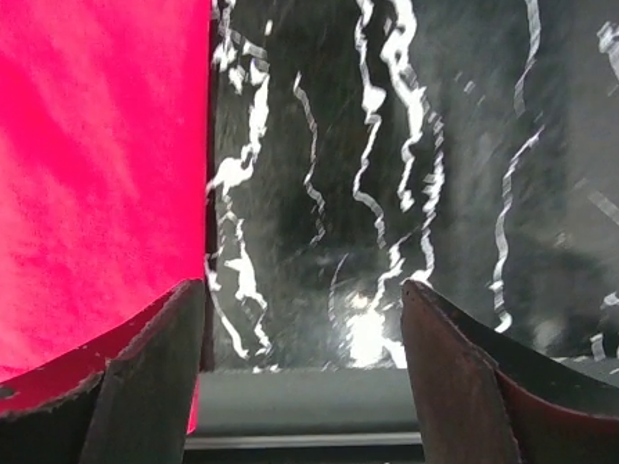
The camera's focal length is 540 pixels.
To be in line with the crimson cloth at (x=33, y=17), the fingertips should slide 3.5 inches to the left.
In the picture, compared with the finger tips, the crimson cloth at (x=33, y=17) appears higher.
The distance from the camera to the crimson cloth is 7.1 inches.
